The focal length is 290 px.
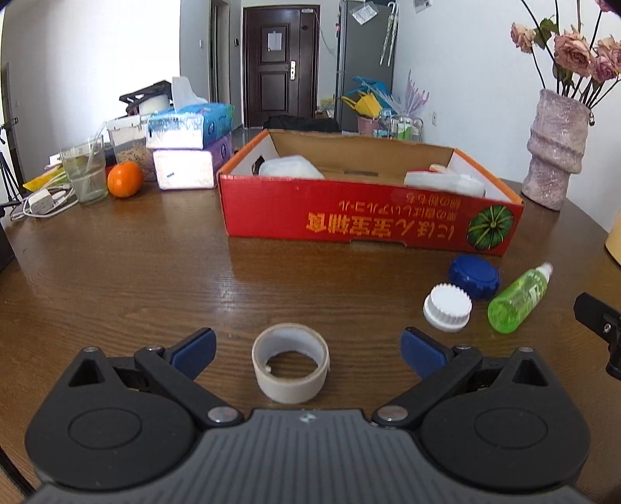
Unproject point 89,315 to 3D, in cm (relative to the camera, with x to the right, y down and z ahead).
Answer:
(-19.0, 5.0, 19.5)

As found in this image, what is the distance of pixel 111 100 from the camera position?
79.25 inches

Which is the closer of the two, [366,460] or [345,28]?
[366,460]

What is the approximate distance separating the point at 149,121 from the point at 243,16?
14.748 ft

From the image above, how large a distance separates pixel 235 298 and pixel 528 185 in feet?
1.946

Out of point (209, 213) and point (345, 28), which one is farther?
point (345, 28)

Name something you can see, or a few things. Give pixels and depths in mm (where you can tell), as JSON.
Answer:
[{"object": "green plastic spray bottle", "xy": [518, 299], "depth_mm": 185}, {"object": "orange fruit", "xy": [125, 178], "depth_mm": 367}, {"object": "white ribbed cap", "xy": [446, 312], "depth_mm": 197}, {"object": "dark brown wooden table", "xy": [155, 271], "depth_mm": 248}, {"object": "clear glass", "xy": [85, 176]}, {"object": "box stand stacked tissue packs", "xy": [190, 147], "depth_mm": 368}]

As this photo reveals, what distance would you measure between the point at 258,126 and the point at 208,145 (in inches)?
171.35

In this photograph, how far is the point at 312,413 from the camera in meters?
0.059

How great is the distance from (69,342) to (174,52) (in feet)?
8.812

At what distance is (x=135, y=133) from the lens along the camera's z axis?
1.256 ft

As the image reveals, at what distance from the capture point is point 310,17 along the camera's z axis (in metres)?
3.180

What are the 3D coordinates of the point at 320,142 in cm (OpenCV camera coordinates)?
(1.8, -18.7, 44.0)

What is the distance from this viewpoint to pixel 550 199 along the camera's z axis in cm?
42.3

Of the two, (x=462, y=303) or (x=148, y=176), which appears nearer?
(x=462, y=303)

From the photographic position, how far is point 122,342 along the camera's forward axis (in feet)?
0.588

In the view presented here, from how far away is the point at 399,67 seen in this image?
7.022ft

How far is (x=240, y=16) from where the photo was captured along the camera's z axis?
122.95 inches
